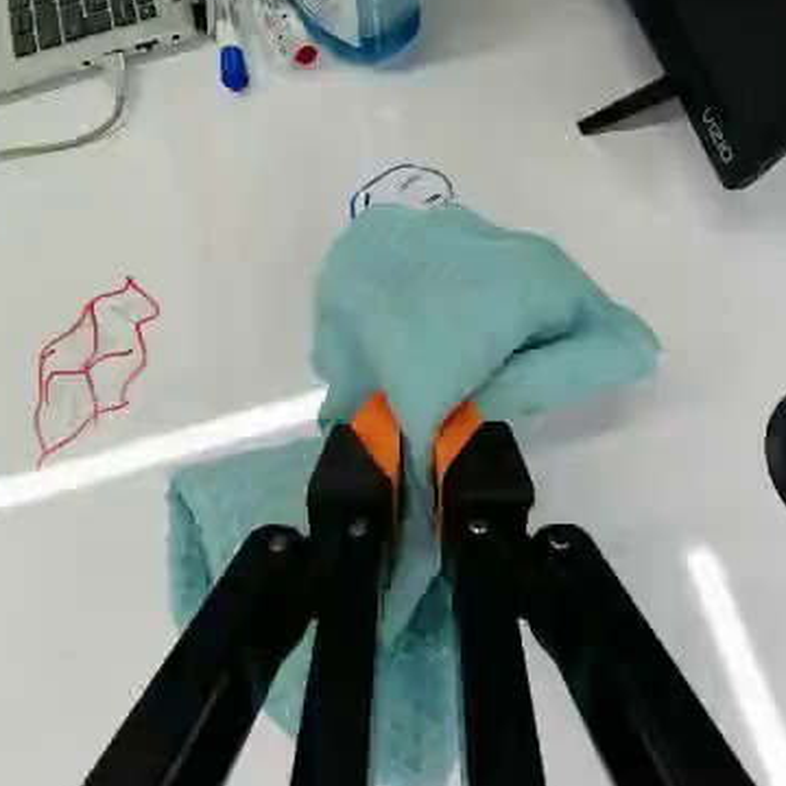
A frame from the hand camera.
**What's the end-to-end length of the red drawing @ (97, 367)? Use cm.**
10.0 centimeters

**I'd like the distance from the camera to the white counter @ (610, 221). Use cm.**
32.9 centimeters

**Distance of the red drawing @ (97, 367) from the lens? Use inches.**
12.2 inches

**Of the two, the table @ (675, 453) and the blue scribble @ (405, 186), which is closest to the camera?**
the table

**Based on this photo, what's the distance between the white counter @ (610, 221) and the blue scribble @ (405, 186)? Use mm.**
132 millimeters

